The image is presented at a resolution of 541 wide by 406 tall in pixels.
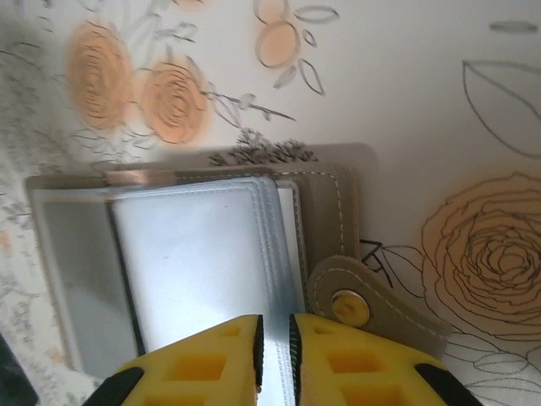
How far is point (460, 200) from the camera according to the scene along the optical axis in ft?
0.25

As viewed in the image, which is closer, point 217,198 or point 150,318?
point 217,198

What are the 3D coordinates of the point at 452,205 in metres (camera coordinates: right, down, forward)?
(0.042, 0.001, 0.076)

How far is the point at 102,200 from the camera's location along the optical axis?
0.402 ft

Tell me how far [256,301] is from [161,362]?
3.9 cm

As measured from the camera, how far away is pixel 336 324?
81 mm

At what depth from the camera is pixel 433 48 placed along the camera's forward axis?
0.07m

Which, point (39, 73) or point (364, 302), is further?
point (39, 73)

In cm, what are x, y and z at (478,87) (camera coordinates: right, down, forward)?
(4.3, -2.4, 6.9)

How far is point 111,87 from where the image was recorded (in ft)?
0.41

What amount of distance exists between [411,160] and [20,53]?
6.79 inches

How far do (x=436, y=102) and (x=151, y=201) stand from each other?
88 millimetres

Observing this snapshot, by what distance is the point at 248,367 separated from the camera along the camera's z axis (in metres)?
0.06

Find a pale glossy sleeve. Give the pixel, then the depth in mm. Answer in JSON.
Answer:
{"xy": [194, 254], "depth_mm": 106}

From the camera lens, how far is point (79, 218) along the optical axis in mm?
132

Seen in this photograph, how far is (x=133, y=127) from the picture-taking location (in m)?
0.12

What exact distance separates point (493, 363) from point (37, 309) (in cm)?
23.4

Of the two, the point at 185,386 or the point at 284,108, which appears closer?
the point at 185,386
